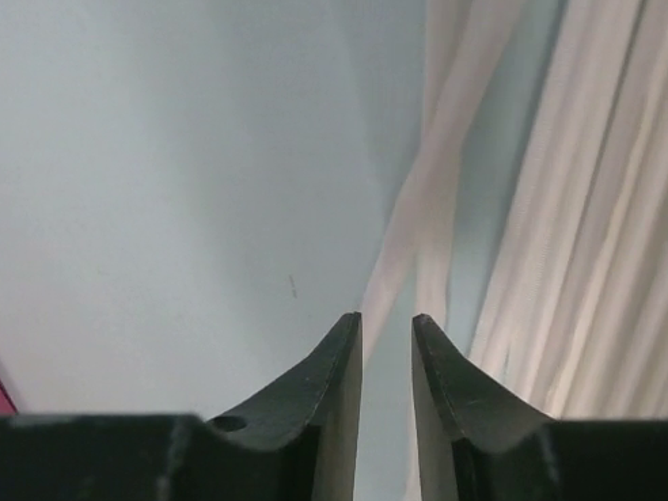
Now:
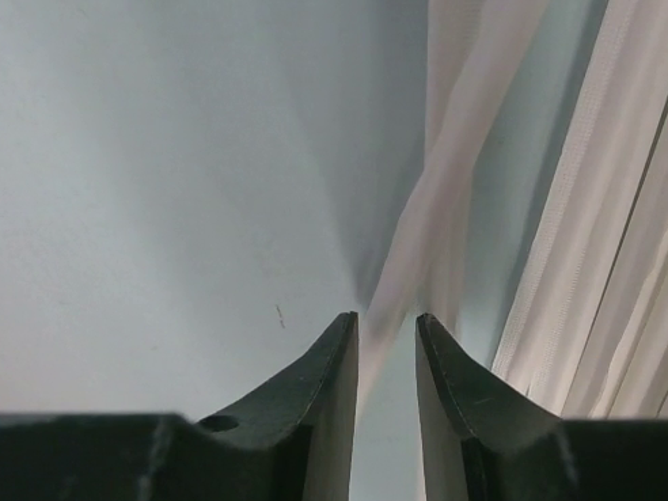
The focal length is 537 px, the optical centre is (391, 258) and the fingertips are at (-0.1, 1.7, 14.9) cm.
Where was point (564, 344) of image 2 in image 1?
[539, 302]
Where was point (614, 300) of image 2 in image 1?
[580, 262]
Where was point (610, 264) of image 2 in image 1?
[576, 228]
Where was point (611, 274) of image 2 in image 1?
[578, 237]
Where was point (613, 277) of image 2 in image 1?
[579, 240]
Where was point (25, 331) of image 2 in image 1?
[63, 301]
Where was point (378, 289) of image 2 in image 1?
[379, 258]
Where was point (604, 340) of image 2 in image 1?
[573, 296]
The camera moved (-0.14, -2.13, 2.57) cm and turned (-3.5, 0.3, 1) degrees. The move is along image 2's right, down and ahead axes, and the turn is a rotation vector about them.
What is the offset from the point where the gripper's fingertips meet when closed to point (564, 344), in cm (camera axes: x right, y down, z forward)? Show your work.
Match in image 1: (539, 302)
Lens distortion: small
Corrected for the turn = (539, 302) rotated by (3.5, -0.3, -1) degrees = (536, 267)
Disparity in y = 267 - 344 = -77 px
Pixels from centre = 267 - 258 = 9 px
Depth = (focal length · move down - pixels from centre · move ahead) / disparity = (537 · (-2.13) - 9 · 2.57) / (-77) = (-1143.81 - 23.13) / (-77) = -1166.94 / (-77) = 15.2 cm
Right of the camera = (x - centre x) · depth / focal length = (564 - 391) · 15.2 / 537 = 4.9 cm
Down from the camera = (y - centre y) · depth / focal length = (344 - 258) · 15.2 / 537 = 2.4 cm
From the fingertips = (right, down, depth) - fingertips = (4.9, 2.4, 15.2) - (-0.1, 1.7, 14.9) = (5.0, 0.7, 0.3) cm
If I closed now, would that point be between the fingertips? no
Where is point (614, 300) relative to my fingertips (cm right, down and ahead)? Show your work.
Match in image 1: (580, 262)
Lens distortion: small
Corrected for the turn = (580, 262) rotated by (3.5, -0.3, -1) degrees = (577, 226)
Disparity in y = 226 - 300 = -74 px
Pixels from centre = 226 - 258 = -32 px
Depth = (focal length · move down - pixels from centre · move ahead) / disparity = (537 · (-2.13) - (-32) · 2.57) / (-74) = (-1143.81 - (-82.24)) / (-74) = -1061.57 / (-74) = 14.3 cm
Right of the camera = (x - centre x) · depth / focal length = (614 - 391) · 14.3 / 537 = 5.9 cm
Down from the camera = (y - centre y) · depth / focal length = (300 - 258) · 14.3 / 537 = 1.1 cm
From the fingertips = (right, down, depth) - fingertips = (5.9, 1.1, 14.3) - (-0.1, 1.7, 14.9) = (6.0, -0.6, -0.6) cm
If I closed now, would that point be between the fingertips? no
